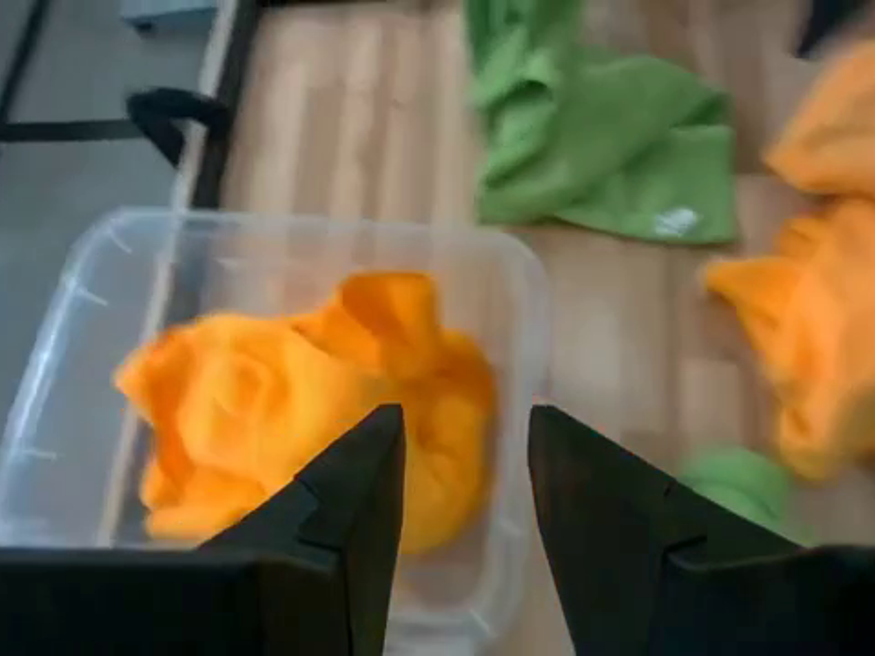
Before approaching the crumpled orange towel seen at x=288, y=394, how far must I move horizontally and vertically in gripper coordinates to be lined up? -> Shift 7.2 cm to the left and 6.6 cm down.
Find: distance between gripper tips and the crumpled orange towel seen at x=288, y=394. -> It's 18.3 cm.
